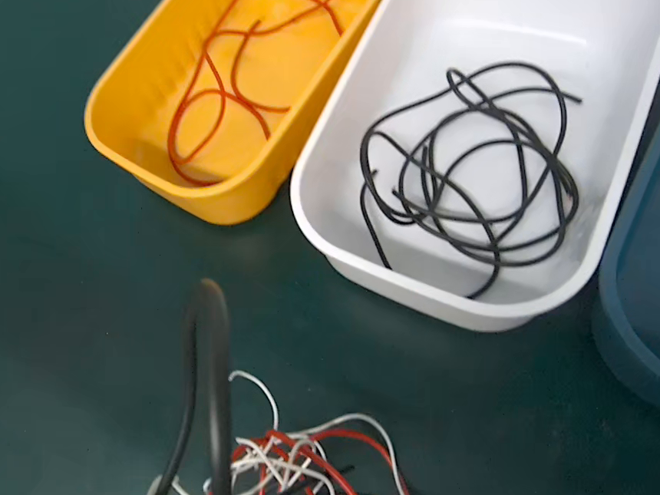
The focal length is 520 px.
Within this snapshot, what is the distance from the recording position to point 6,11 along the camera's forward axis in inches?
21.52

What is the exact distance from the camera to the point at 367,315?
13.62 inches

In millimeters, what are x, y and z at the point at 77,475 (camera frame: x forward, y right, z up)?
(323, -169, -143)

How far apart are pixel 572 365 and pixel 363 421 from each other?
0.388 feet

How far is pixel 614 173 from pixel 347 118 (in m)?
0.15

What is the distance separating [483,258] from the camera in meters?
0.34

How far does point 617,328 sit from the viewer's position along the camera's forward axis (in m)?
0.26

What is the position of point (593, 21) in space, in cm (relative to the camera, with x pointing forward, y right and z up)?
(38.5, 17.0, 14.2)

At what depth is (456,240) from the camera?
13.59 inches

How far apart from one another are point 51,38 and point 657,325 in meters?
0.57

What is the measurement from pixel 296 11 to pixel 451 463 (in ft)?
1.18

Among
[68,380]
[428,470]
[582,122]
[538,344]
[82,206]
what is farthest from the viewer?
[82,206]

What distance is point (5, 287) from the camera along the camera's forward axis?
0.39m

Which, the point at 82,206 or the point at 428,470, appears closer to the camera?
the point at 428,470

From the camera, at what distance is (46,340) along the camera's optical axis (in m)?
0.36

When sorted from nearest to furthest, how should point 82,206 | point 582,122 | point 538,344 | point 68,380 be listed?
point 538,344
point 68,380
point 582,122
point 82,206

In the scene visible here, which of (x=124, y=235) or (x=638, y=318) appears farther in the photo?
(x=124, y=235)

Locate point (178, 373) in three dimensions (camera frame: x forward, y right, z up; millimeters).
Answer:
(343, -104, -81)

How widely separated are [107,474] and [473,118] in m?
0.34

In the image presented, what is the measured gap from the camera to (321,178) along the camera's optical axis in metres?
0.34

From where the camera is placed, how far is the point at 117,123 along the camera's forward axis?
0.39 meters

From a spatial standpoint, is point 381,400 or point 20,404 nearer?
point 381,400

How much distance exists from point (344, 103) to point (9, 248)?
0.999ft
